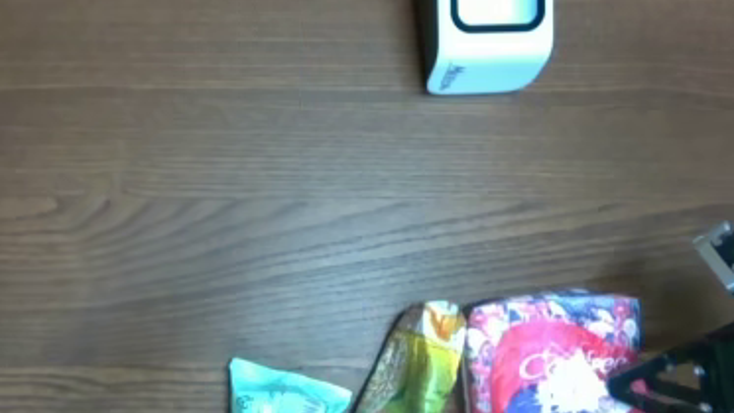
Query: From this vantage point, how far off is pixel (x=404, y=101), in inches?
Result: ~20.8 in.
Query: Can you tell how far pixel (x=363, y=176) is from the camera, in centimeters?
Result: ~50.6 cm.
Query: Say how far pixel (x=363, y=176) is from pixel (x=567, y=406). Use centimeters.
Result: ~21.9 cm.
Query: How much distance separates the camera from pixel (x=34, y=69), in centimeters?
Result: ~47.6 cm.
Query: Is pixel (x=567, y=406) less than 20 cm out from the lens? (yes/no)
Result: No.
